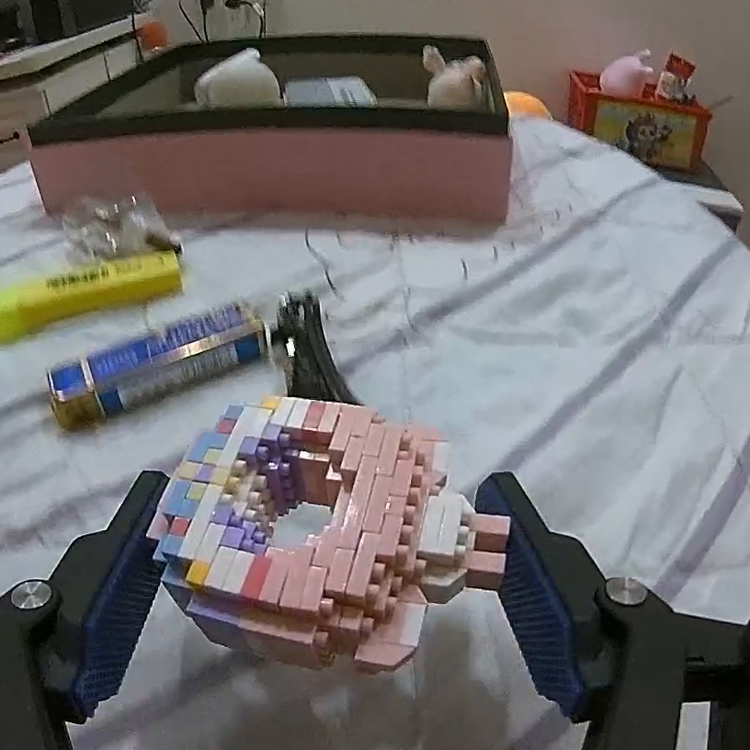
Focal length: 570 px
After rotating the image 360 degrees, does the black clip strip appear to the left of the blue-and-gold pack?
A. no
B. yes
A
To approach the black clip strip from the side facing the blue-and-gold pack, do I come in from the left or right, in the camera view?
A. right
B. left
B
